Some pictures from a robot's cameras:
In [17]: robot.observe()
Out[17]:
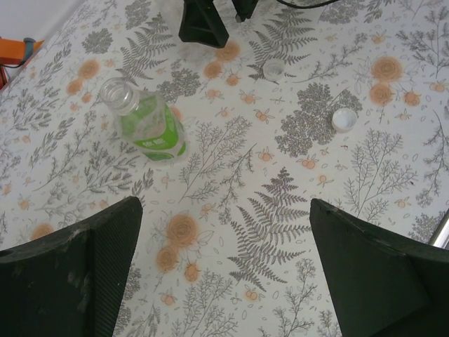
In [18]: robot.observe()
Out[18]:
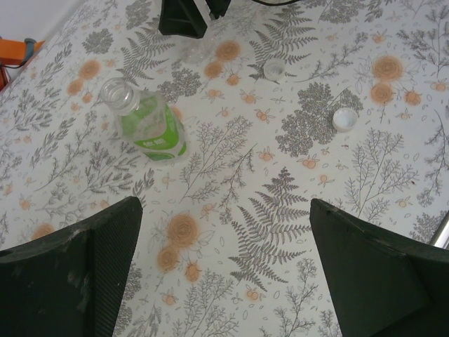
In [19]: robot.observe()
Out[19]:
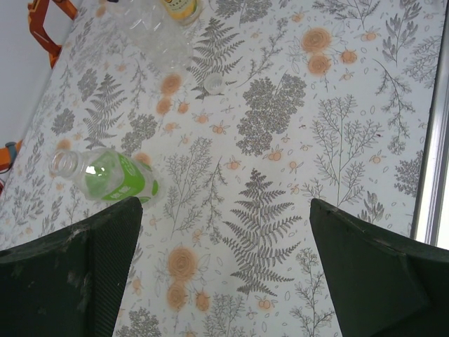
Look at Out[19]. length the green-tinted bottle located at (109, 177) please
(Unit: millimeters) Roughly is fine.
139 millimetres
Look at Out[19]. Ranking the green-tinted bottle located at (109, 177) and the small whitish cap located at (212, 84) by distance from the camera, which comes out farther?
The small whitish cap
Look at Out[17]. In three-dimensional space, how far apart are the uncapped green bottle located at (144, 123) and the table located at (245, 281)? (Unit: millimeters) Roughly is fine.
227 millimetres
